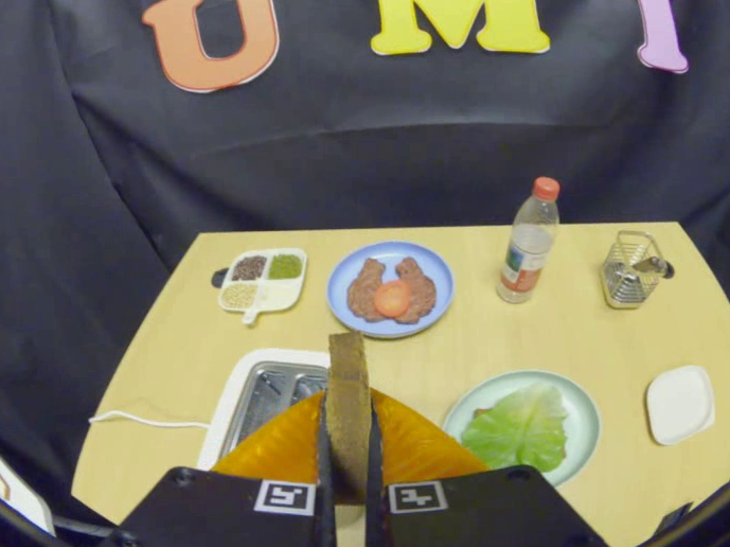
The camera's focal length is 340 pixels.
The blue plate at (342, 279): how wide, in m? 0.210m
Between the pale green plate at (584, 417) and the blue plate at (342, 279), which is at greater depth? the blue plate
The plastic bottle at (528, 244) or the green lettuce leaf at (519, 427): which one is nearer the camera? the green lettuce leaf
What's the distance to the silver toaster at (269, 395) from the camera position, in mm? 299mm
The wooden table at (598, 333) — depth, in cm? 40.8cm
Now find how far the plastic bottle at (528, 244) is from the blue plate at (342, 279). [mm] 309mm
